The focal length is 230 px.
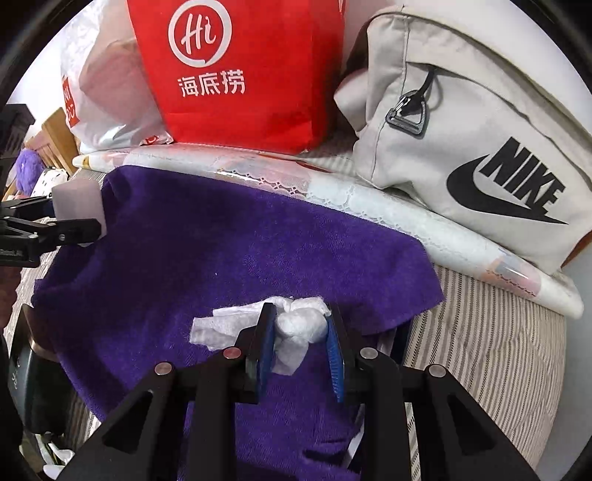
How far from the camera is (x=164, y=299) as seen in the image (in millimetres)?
155

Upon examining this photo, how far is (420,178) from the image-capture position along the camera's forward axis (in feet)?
0.510

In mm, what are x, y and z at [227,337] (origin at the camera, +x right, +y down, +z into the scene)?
(-43, 50, 121)

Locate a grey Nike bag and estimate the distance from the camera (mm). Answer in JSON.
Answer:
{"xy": [474, 141], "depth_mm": 116}

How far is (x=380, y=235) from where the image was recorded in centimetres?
14.7

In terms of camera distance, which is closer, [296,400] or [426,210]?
[296,400]

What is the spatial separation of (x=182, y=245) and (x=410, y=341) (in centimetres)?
20.1

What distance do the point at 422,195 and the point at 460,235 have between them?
4.5 centimetres

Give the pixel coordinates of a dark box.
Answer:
(30, 389)

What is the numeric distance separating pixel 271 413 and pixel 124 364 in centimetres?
12.1

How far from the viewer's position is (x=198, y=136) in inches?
9.79

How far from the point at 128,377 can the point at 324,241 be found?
0.612 feet

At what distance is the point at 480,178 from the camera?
12.7 cm

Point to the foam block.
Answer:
(76, 204)

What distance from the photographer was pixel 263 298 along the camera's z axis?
0.155 meters

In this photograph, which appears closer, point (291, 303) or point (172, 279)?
point (291, 303)

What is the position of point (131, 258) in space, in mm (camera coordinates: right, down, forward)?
(-162, 6, 174)

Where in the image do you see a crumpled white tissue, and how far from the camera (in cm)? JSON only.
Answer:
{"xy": [296, 326], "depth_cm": 10.7}

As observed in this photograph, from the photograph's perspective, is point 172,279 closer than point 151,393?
No

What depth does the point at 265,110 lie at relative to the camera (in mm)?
193

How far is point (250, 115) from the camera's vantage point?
202 millimetres
